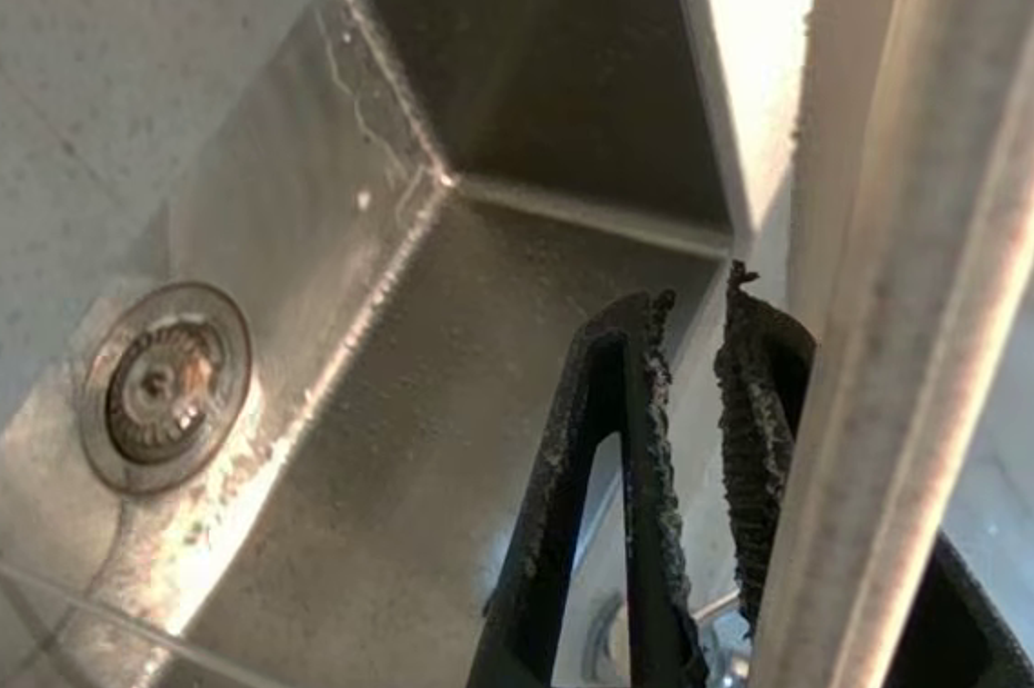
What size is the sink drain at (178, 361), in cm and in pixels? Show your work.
Actual span ≈ 11.5 cm
Opposite edges: (107, 481), (220, 293)
Apparent span = √((220 − 107)² + (481 − 293)²) = 219 px
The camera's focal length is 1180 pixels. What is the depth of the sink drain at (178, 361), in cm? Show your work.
Distance from the camera = focal length × actual span ÷ apparent span = 1180 × 11.5 ÷ 219 = 62.0 cm
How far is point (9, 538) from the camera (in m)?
0.555
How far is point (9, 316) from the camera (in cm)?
25.7
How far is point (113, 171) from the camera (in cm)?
27.0
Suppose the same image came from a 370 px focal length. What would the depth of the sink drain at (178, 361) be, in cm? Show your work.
Distance from the camera = focal length × actual span ÷ apparent span = 370 × 11.5 ÷ 219 = 19.4 cm
